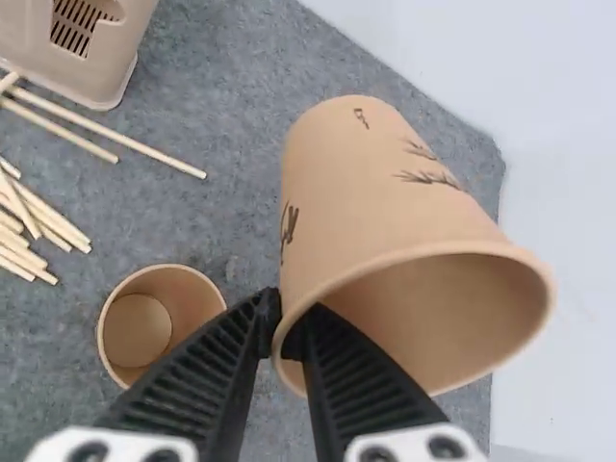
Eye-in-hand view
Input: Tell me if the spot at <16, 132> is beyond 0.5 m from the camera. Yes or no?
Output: No.
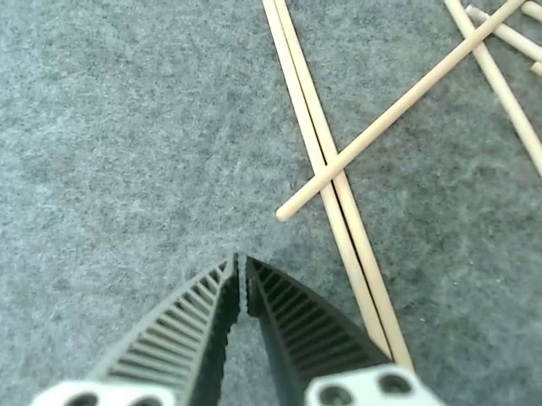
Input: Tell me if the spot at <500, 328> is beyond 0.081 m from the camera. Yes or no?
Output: Yes.
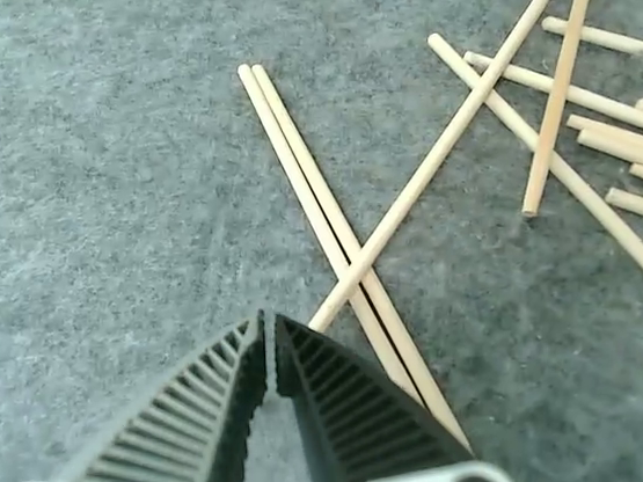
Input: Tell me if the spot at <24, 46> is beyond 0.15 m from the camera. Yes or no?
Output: Yes.
